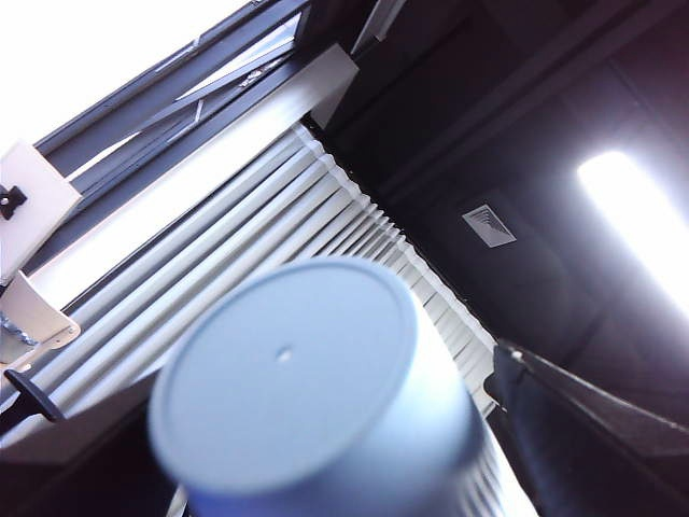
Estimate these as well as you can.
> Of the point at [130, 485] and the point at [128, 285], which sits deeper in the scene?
I think the point at [128, 285].
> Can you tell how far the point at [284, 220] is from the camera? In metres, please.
3.14 m.
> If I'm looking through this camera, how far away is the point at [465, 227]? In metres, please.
It's 3.60 m away.
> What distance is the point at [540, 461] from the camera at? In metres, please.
About 0.10 m from the camera.
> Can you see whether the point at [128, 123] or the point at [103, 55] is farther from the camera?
The point at [128, 123], it's more distant.
